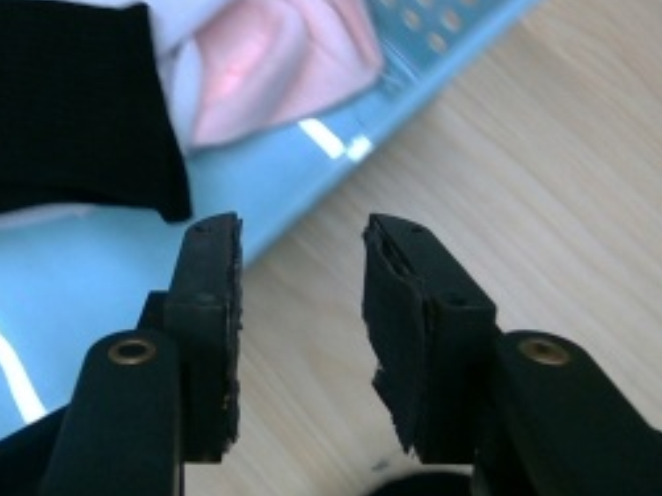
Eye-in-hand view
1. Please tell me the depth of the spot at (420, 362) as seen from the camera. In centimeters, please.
It's 7.9 centimeters away.
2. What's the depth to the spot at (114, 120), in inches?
The spot at (114, 120) sits about 8.0 inches away.
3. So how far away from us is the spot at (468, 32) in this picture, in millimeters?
The spot at (468, 32) sits about 228 millimeters away.
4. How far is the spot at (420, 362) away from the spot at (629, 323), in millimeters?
Roughly 209 millimeters.
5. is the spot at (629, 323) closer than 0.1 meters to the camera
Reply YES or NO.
NO.
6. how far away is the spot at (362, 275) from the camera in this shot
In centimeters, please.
Looks like 24.5 centimeters.
